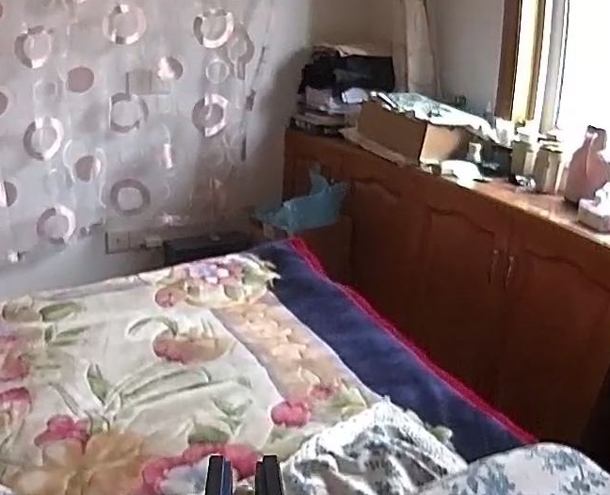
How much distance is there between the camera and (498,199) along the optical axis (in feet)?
5.057

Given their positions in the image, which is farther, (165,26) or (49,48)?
(165,26)

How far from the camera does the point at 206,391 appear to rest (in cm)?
99.8

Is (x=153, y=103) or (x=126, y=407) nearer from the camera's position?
(x=126, y=407)

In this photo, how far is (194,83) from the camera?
2044 millimetres

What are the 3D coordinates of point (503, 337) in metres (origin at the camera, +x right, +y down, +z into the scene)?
(0.566, 0.240, 1.566)

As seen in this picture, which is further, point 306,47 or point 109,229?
point 306,47

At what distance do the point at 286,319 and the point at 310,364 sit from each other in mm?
196

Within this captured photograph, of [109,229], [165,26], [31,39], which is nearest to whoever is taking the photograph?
[31,39]

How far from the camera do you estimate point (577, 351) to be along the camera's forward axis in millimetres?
1361

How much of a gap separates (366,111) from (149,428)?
142.4 cm

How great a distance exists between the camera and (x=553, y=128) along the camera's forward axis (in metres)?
1.960

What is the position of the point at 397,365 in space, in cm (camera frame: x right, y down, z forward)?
(18.8, 23.2, 113.4)

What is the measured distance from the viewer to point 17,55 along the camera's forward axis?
1.680 meters

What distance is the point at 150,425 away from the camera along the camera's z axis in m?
0.882

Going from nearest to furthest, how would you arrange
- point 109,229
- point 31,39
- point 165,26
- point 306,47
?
point 31,39, point 165,26, point 109,229, point 306,47

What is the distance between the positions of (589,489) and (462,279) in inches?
49.55

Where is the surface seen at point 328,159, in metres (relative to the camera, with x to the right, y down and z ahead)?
(0.088, -0.328, 2.146)

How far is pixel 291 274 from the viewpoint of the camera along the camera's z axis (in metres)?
1.467

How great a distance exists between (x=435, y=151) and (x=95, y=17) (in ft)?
3.970

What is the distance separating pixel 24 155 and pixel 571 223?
67.28 inches

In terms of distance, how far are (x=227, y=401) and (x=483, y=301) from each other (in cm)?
92.5

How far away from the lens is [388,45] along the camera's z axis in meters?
2.240
